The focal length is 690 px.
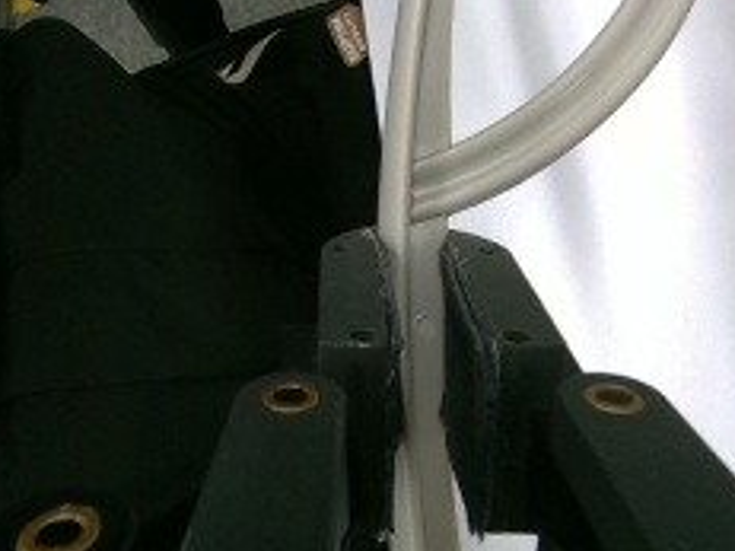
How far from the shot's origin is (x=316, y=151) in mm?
379

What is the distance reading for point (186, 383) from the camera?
298 mm

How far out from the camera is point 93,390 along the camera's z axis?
296 millimetres

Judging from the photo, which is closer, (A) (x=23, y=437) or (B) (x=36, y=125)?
(A) (x=23, y=437)

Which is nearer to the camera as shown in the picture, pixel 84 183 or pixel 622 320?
pixel 622 320

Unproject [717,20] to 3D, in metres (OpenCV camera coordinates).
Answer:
(0.110, -0.080, 0.216)

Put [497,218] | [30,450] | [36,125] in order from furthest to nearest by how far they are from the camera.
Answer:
1. [36,125]
2. [30,450]
3. [497,218]

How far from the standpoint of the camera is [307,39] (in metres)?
0.40

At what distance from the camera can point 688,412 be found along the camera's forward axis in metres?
0.19

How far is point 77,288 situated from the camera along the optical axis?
31.2cm

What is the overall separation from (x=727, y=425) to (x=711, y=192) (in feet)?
0.22

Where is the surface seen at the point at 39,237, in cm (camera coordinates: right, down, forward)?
(-15.4, -1.8, 32.0)

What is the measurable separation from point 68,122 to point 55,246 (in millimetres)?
71

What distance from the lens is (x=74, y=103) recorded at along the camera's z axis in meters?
0.35

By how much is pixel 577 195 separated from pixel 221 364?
169mm

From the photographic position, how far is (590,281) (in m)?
0.21

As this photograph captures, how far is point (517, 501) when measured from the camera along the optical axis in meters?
0.08

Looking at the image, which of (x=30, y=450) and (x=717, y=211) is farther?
(x=30, y=450)

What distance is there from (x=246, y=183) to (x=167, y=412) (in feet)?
0.40

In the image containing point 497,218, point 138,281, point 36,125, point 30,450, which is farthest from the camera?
point 36,125

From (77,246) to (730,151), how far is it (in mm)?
268

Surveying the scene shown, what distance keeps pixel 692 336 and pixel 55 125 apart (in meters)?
0.30

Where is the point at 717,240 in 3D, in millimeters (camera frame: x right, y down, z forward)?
(101, -10, 202)
